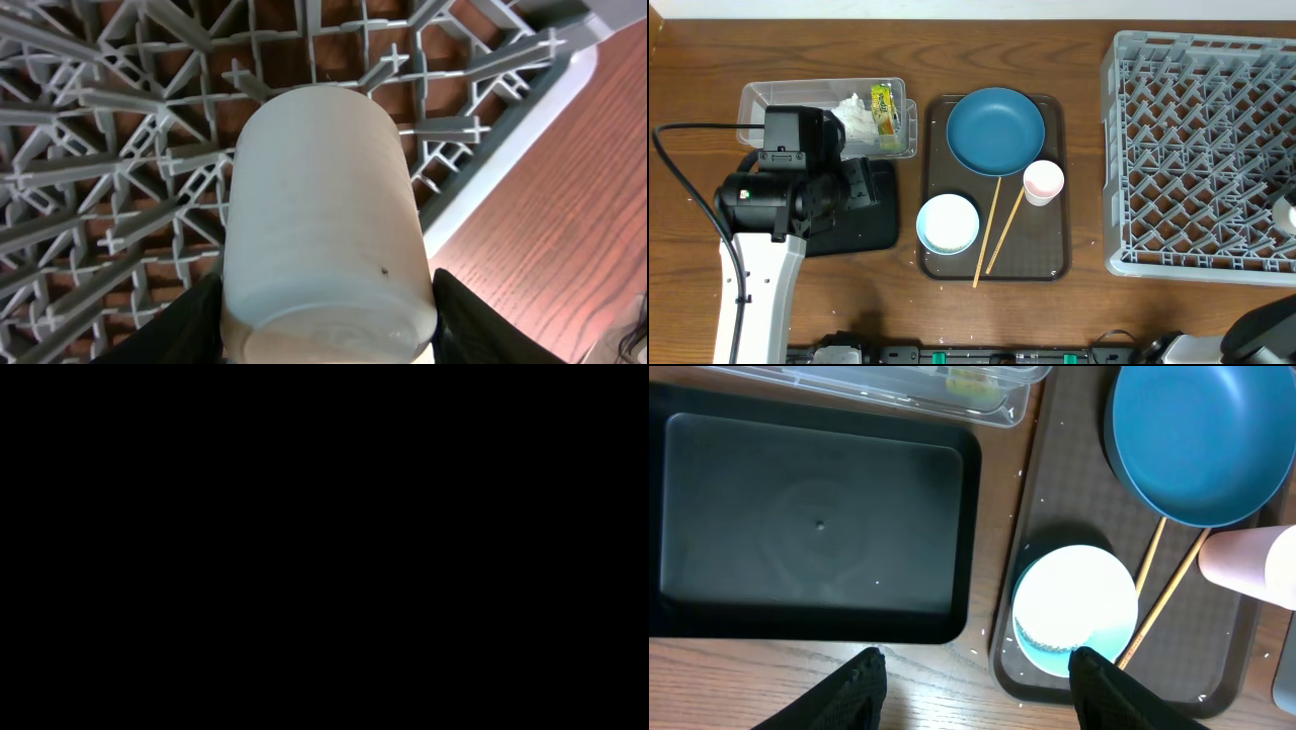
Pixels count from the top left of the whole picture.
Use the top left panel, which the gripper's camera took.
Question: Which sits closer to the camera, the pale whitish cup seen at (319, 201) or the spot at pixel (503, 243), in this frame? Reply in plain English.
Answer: Should be the pale whitish cup seen at (319, 201).

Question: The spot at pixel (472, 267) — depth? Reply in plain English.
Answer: It's about 10.5 in away.

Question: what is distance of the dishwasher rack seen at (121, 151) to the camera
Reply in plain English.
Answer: It's about 9.1 in away.

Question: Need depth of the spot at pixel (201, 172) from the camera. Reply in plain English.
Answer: 9.3 in, roughly.

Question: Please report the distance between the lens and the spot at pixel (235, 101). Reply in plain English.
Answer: 9.2 in from the camera.

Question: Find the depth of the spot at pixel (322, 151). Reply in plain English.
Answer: About 3.7 in from the camera.

